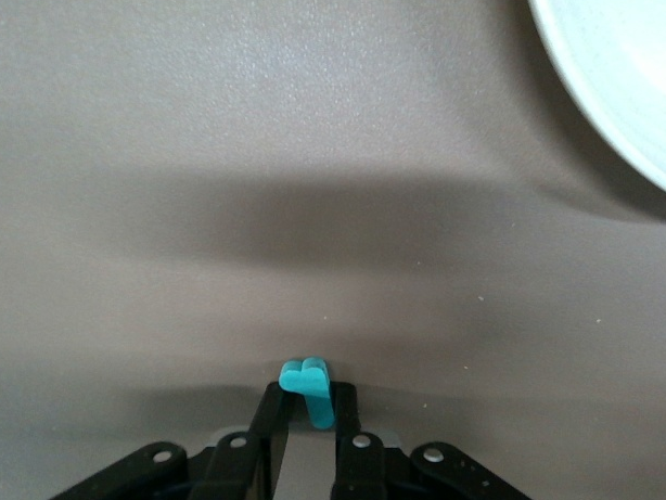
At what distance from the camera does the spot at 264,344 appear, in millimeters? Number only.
153
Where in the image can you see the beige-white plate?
591,84
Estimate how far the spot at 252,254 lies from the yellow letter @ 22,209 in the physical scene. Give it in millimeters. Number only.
Not in this picture.
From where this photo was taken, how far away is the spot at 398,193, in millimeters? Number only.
139
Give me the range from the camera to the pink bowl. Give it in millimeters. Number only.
Can't see any pink bowl.
